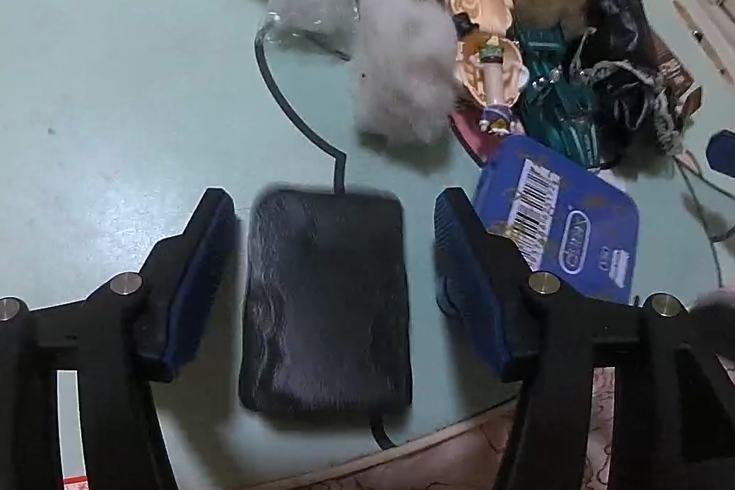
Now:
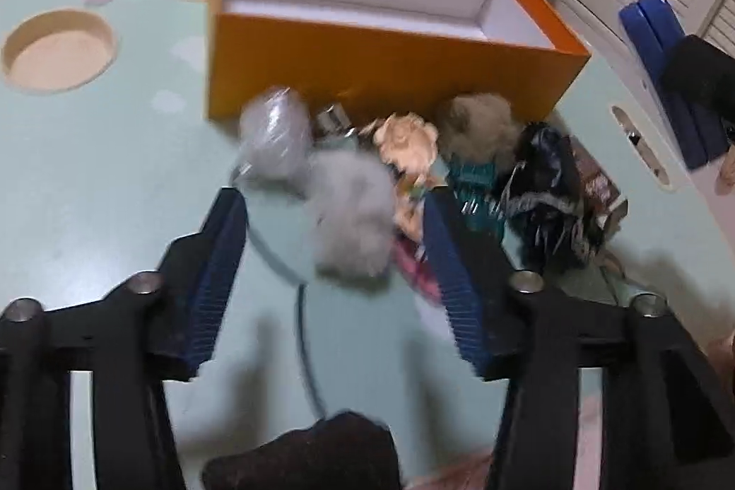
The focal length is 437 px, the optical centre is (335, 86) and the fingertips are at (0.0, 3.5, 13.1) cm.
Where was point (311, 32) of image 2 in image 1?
out of view
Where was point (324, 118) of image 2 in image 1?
out of view
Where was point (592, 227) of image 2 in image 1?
[672, 107]
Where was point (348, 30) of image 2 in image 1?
out of view
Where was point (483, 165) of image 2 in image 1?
[549, 29]
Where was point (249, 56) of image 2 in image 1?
out of view
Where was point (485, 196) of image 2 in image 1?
[555, 67]
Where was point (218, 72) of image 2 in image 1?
out of view
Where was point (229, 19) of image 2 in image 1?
out of view
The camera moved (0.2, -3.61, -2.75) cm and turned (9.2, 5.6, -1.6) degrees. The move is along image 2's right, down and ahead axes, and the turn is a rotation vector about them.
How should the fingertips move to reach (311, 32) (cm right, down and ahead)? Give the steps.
Match in image 1: out of view, so can't triangulate
Depth by eye ≈ 19.1 cm
Right of the camera = (x - centre x) * depth / focal length = (311 - 335) * 19.1 / 437 = -1.0 cm
Down from the camera = (y - centre y) * depth / focal length = (32 - 86) * 19.1 / 437 = -2.4 cm
From the fingertips = (right, down, depth) - fingertips = (-1.0, -2.4, 19.1) - (0.0, 3.5, 13.1) = (-1.0, -5.9, 6.0) cm
Between the fingers? no
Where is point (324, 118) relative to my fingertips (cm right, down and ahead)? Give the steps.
Match in image 1: out of view, so can't triangulate
Depth by eye ≈ 21.4 cm
Right of the camera = (x - centre x) * depth / focal length = (324 - 335) * 21.4 / 437 = -0.5 cm
Down from the camera = (y - centre y) * depth / focal length = (118 - 86) * 21.4 / 437 = 1.6 cm
From the fingertips = (right, down, depth) - fingertips = (-0.5, 1.6, 21.4) - (0.0, 3.5, 13.1) = (-0.5, -1.9, 8.3) cm
Between the fingers? no
